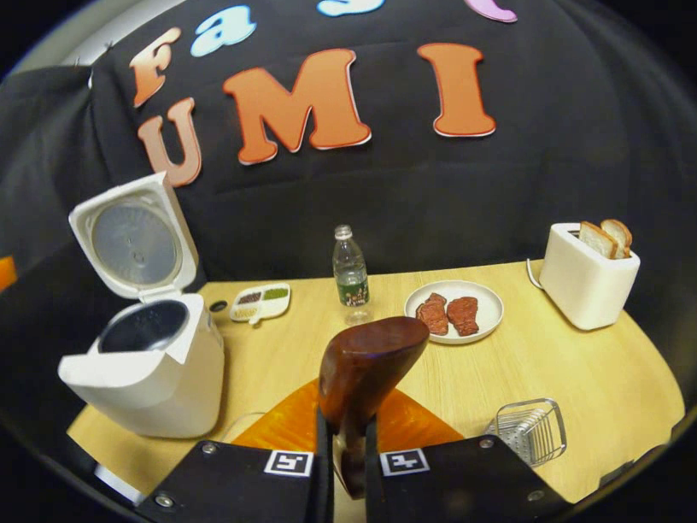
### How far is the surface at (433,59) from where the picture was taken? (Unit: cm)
44.0 centimetres

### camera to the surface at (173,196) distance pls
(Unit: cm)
35.9 centimetres

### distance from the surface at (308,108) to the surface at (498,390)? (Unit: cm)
72.3 centimetres

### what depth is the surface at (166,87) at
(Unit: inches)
20.7 inches

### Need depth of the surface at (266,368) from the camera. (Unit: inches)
17.2 inches

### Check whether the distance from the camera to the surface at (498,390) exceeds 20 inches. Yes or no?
no

